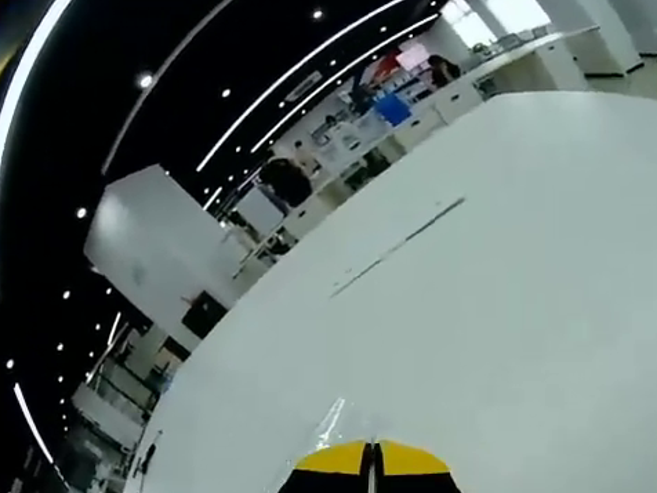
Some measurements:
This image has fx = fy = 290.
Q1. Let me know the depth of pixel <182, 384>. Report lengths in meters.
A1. About 1.062 meters

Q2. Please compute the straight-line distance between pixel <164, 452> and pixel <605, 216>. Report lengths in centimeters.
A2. About 112.5 centimeters

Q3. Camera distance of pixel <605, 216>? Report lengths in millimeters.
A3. About 189 millimeters

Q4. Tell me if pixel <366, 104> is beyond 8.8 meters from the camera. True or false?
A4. False

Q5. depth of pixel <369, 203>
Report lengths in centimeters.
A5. About 81.9 centimeters

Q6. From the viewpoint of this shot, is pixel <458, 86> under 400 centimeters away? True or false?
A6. True

